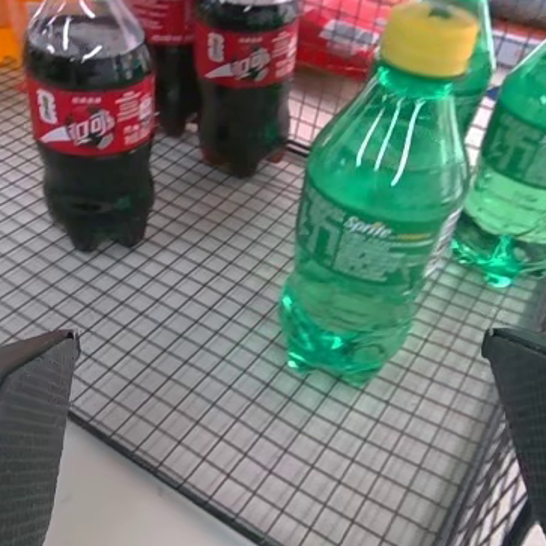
Width across the bottle at (385, 181), please. (Unit: centimetres) Digits only.
5.9
What does the bottle at (385, 181) measure lengthwise, in centimetres? Digits only.
15.8
From the camera, how far is the bottle at (385, 181), in centimetres? Digits only.
21.2
